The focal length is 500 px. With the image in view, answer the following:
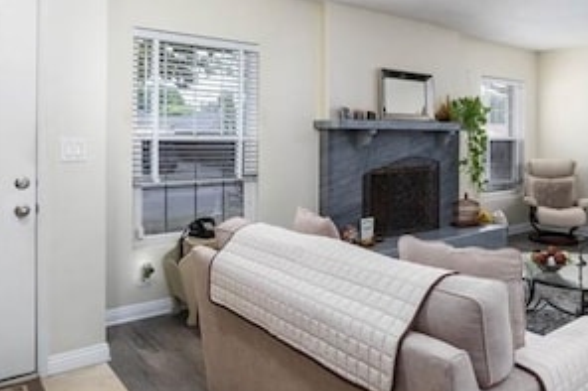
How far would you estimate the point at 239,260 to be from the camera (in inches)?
88.4

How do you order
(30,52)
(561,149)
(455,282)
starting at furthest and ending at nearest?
(561,149) → (30,52) → (455,282)

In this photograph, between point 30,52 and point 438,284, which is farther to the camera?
point 30,52

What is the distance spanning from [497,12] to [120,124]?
3472 millimetres

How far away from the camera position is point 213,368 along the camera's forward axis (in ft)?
8.38

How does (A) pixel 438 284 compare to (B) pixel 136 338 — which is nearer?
(A) pixel 438 284

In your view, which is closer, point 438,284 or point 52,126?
point 438,284

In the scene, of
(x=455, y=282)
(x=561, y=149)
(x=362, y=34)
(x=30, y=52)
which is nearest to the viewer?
(x=455, y=282)

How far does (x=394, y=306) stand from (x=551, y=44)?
573 cm

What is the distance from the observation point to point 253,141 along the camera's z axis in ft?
13.9

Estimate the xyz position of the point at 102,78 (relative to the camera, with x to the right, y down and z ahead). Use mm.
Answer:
(-1063, -701, 3059)

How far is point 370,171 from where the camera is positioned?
4.76 metres

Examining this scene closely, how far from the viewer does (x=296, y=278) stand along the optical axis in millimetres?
1912

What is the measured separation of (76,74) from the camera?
301 centimetres

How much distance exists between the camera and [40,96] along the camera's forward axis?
2.95m

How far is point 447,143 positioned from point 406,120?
2.32 feet

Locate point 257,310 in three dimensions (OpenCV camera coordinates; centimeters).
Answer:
(-11, 41, 204)

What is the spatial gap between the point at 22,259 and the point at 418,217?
3455 mm

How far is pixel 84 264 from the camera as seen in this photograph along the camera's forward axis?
3154mm

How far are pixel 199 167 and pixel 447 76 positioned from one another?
2.93 metres

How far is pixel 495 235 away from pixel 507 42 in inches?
99.0

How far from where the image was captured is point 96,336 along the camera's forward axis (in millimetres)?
3234

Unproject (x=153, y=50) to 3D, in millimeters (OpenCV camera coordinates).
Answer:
(-983, -1087, 3792)
